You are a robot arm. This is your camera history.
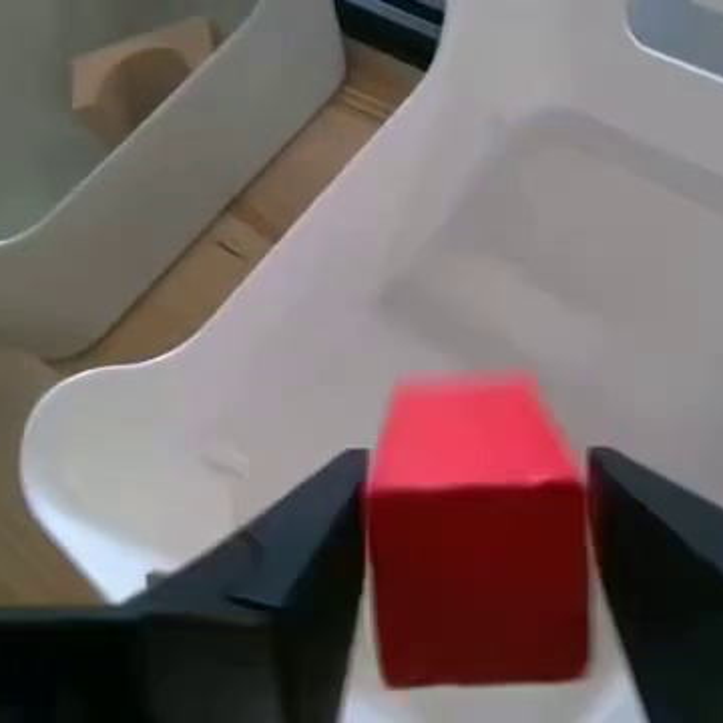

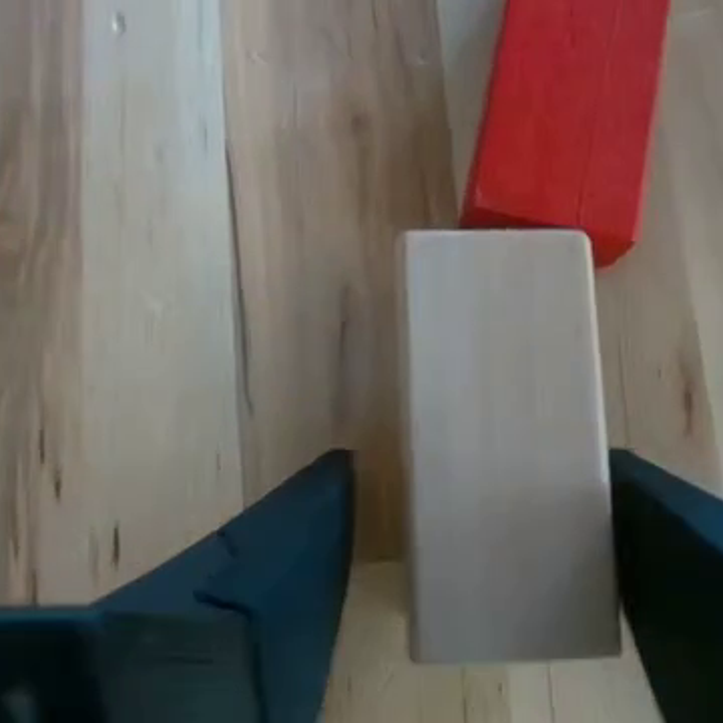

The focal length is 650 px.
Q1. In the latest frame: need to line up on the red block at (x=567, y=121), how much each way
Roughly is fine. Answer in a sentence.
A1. Go 2 centimetres to the right and 6 centimetres up.

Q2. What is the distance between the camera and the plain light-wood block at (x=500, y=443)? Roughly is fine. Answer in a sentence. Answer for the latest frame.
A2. I'd say 9 centimetres.

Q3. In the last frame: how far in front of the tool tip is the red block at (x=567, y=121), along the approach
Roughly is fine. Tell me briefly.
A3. Roughly 3 centimetres ahead of the tips.

